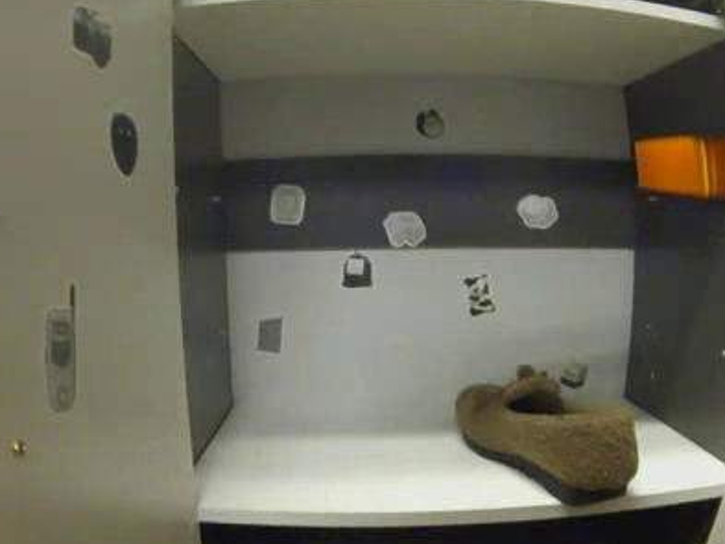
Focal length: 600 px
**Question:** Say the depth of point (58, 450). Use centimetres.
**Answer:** 20.6

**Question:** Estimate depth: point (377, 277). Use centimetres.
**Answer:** 63.2

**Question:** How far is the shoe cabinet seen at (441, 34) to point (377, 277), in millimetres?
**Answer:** 294

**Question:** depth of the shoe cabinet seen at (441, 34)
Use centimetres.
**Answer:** 47.6

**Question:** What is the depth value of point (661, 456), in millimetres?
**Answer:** 468

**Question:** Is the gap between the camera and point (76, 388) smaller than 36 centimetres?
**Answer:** Yes

